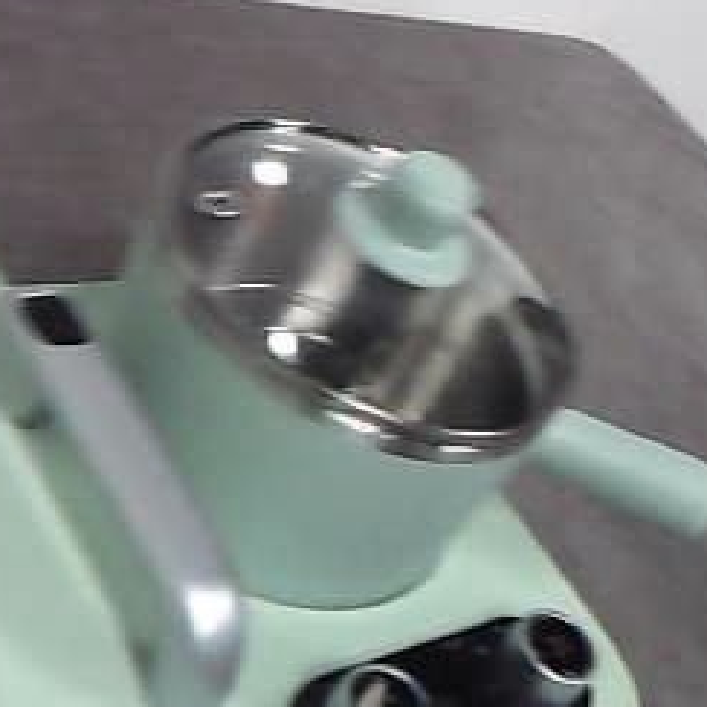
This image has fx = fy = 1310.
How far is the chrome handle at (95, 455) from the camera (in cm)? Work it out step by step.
Physical size ~ 13.6 cm
Opposite edges: (9, 290), (224, 700)
Apparent size = sqrt((224 - 9)**2 + (700 - 290)**2) = 463 px
Depth = focal length * physical size / apparent size = 1310 * 13.6 / 463 = 38.5 cm
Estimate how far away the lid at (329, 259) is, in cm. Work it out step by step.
Physical size ~ 14.7 cm
Opposite edges: (180, 182), (566, 382)
Apparent size = sqrt((566 - 180)**2 + (382 - 182)**2) = 435 px
Depth = focal length * physical size / apparent size = 1310 * 14.7 / 435 = 44.3 cm
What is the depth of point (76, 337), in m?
0.381
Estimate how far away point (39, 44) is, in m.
0.723
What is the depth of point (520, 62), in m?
1.042
